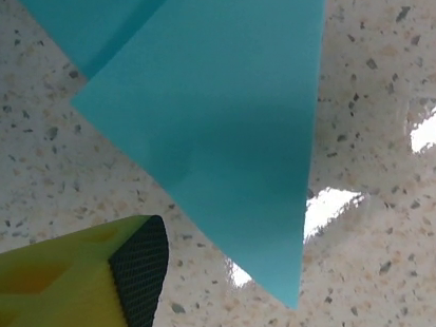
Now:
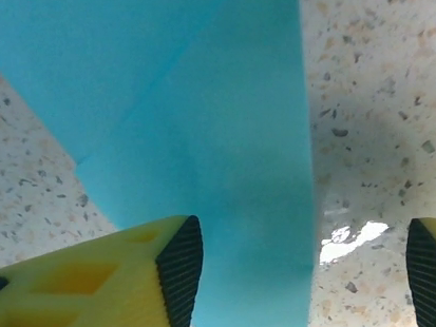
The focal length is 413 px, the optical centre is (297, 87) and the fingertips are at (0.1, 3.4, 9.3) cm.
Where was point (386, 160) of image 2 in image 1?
[338, 77]
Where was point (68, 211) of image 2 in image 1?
[35, 146]
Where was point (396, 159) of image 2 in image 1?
[346, 76]
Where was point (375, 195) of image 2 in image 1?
[329, 109]
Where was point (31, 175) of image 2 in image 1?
out of view
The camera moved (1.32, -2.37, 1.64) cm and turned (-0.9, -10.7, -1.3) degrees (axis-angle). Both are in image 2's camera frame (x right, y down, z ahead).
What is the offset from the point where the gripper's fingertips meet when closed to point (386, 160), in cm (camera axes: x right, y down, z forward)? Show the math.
Same point in image 1: (338, 77)
Lens distortion: small
Corrected for the turn = (338, 77) rotated by (0.9, 10.7, 1.3) degrees = (419, 72)
Shift in y = 72 - 160 = -88 px
Pixels from centre = 72 - 87 = -15 px
Depth = (focal length * move down - pixels from centre * move ahead) / shift = (413 * (-2.37) - (-15) * 1.64) / (-88) = (-978.81 - (-24.6)) / (-88) = -954.21 / (-88) = 10.8 cm
Right of the camera = (x - centre x) * depth / focal length = (386 - 297) * 10.8 / 413 = 2.3 cm
Down from the camera = (y - centre y) * depth / focal length = (160 - 87) * 10.8 / 413 = 1.9 cm
From the fingertips = (right, down, depth) - fingertips = (2.3, 1.9, 10.8) - (0.1, 3.4, 9.3) = (2.2, -1.5, 1.5) cm
Would the fingertips close on that exact spot? no
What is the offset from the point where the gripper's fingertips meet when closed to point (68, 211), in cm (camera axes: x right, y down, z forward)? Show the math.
Same point in image 1: (35, 146)
Lens distortion: small
Corrected for the turn = (35, 146) rotated by (0.9, 10.7, 1.3) degrees = (132, 130)
Shift in y = 130 - 211 = -81 px
Pixels from centre = 130 - 87 = 43 px
Depth = (focal length * move down - pixels from centre * move ahead) / shift = (413 * (-2.37) - 43 * 1.64) / (-81) = (-978.81 - 70.52) / (-81) = -1049.33 / (-81) = 13.0 cm
Right of the camera = (x - centre x) * depth / focal length = (68 - 297) * 13.0 / 413 = -7.2 cm
Down from the camera = (y - centre y) * depth / focal length = (211 - 87) * 13.0 / 413 = 3.9 cm
From the fingertips = (right, down, depth) - fingertips = (-7.2, 3.9, 13.0) - (0.1, 3.4, 9.3) = (-7.3, 0.5, 3.7) cm
Would the fingertips close on that exact spot? no
